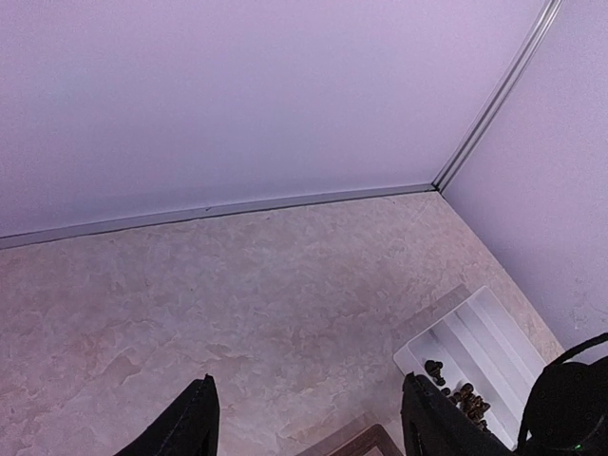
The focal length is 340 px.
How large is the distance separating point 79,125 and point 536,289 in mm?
967

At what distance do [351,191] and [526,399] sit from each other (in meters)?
0.534

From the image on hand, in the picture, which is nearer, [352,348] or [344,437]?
[344,437]

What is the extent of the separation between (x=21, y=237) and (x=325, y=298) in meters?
0.444

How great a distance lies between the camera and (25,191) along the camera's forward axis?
12.87 inches

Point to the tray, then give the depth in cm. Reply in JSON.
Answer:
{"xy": [484, 328], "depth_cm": 48.9}

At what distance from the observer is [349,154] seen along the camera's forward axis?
24.21 inches

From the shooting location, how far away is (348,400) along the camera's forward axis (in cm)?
36.2

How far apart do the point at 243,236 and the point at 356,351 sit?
8.99 inches

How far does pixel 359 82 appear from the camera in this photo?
49.0cm

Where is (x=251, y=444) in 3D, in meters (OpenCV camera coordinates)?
(-0.055, 0.219, 0.291)

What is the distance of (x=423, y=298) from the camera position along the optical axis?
531mm

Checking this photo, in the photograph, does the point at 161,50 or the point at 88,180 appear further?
the point at 88,180

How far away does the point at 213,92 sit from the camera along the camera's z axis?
1.268ft

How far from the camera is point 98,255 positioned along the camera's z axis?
0.374 metres

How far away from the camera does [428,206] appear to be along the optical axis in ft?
2.479

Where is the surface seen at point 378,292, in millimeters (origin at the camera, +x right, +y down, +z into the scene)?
(113, 98, 505)

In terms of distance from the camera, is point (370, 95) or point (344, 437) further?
point (370, 95)
